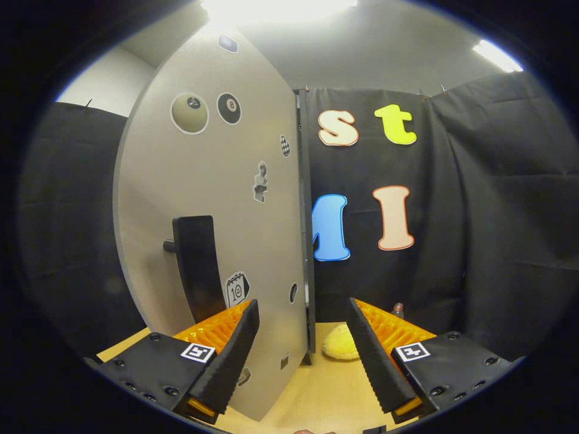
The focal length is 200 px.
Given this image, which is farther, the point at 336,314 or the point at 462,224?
the point at 336,314

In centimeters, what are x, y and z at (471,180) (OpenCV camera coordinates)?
(67.5, -17.1, 49.4)

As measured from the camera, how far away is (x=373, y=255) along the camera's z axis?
0.702 metres

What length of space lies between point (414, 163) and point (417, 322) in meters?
0.813

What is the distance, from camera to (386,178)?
0.689m

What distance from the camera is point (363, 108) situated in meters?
0.705

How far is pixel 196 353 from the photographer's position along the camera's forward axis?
0.209 ft

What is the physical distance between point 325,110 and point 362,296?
91.9 cm

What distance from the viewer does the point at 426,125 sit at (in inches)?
25.01

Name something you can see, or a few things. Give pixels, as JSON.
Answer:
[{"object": "shoe cabinet door", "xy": [217, 199]}, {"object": "wooden floor", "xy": [325, 392]}, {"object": "dark upright handle", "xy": [198, 268]}]

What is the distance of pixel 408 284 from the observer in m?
0.666

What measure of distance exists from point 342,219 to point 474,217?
1.735ft

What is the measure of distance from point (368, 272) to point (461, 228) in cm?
44.1

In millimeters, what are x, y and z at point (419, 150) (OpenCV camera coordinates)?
(532, -327, 653)

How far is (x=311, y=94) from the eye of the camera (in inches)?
29.36

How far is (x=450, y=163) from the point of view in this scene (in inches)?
22.93
